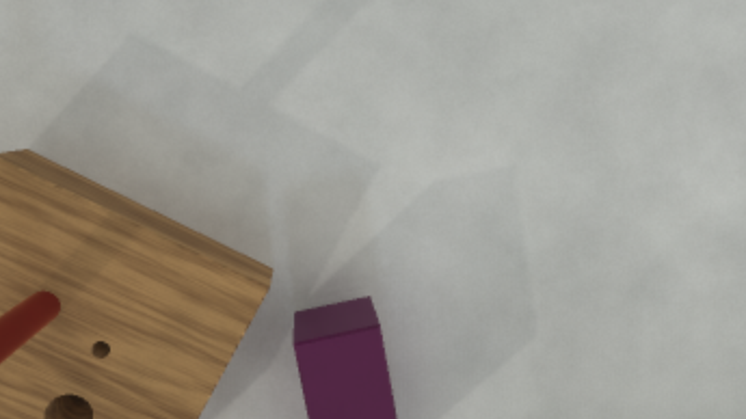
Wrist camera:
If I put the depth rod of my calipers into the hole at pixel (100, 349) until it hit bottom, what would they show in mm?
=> 7
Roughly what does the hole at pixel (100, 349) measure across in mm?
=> 5
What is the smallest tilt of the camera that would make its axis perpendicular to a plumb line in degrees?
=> 79
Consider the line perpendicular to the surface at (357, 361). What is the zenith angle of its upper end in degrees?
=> 0
